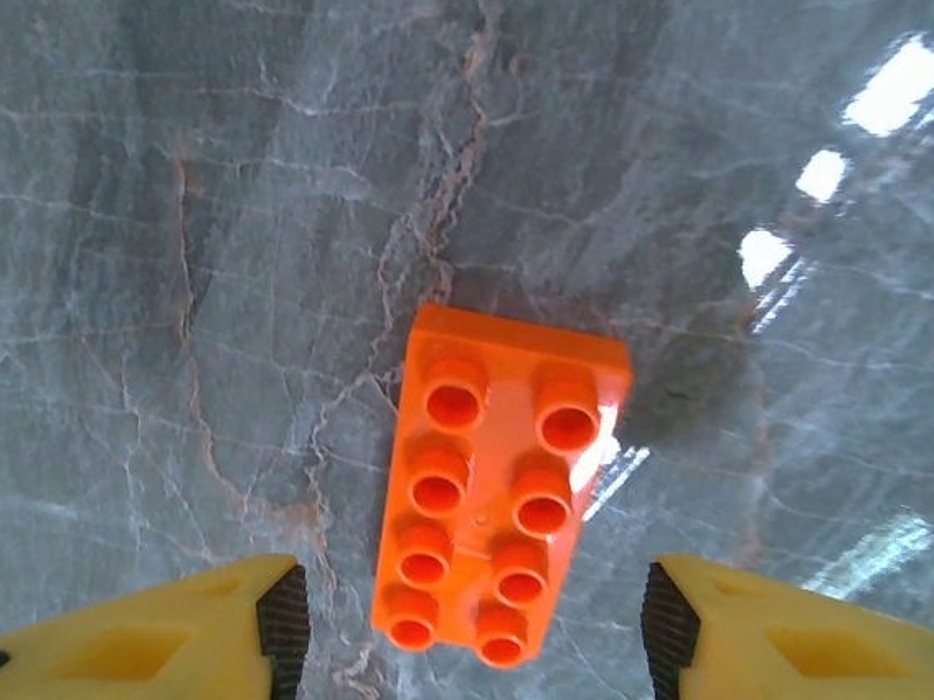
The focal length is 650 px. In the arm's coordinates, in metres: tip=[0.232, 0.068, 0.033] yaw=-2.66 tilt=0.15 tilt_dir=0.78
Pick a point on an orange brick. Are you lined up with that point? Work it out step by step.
Orange brick: at (510, 403)
Going straight down, the gripper lands at: (484, 525)
Error right in the image ≈ 0.004 m
Error up in the image ≈ 0.024 m
Image right, in the arm's axes = (cos(yaw), sin(yaw)) = (cos(-2.66), sin(-2.66)) = (-0.886, -0.463)
Image up, in the arm's axes = (-sin(yaw), cos(yaw)) = (0.463, -0.886)
Move = error right * image right + error up * image up = 0.004 * (-0.886, -0.463) + 0.024 * (0.463, -0.886) = (0.008, -0.023) m
New position = tip + move = (0.232, 0.068) + (0.008, -0.023) = (0.240, 0.045) m
Length of the move = sqrt(0.008^2 + (-0.023)^2) = 0.024 m
Lined up (within 0.02 m)? 0.024 >= 0.02, so no
